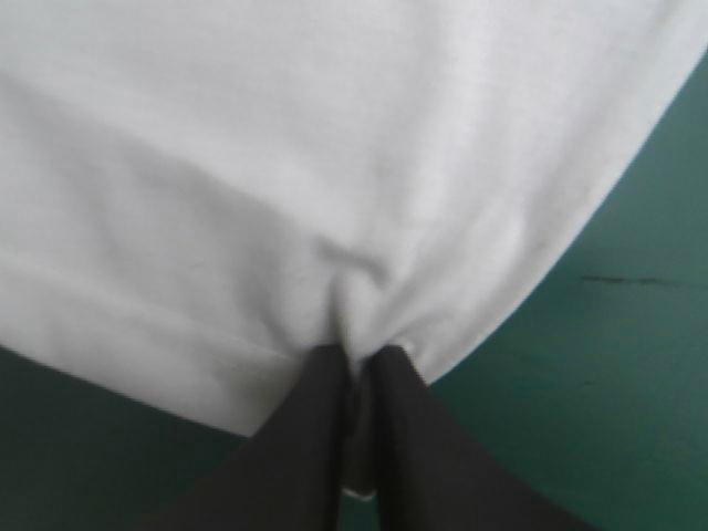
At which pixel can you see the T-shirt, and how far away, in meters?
(331,144), 0.095 meters

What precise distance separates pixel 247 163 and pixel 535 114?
5.0cm

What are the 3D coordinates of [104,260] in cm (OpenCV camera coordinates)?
(-4.6, 0.4, 10.2)

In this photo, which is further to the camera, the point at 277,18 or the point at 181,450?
the point at 181,450

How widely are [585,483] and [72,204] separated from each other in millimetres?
116

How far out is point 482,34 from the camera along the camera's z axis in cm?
9.0

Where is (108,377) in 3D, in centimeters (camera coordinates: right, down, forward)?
(-4.8, 2.7, 10.9)

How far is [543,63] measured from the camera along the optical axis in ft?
0.302

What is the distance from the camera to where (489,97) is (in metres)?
0.093

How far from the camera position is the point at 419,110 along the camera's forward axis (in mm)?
93

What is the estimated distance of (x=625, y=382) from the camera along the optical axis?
10.7 centimetres

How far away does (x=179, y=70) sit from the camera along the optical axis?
0.298ft

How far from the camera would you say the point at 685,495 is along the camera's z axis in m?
0.117

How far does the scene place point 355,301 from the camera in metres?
0.102

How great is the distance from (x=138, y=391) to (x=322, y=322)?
4.0 centimetres
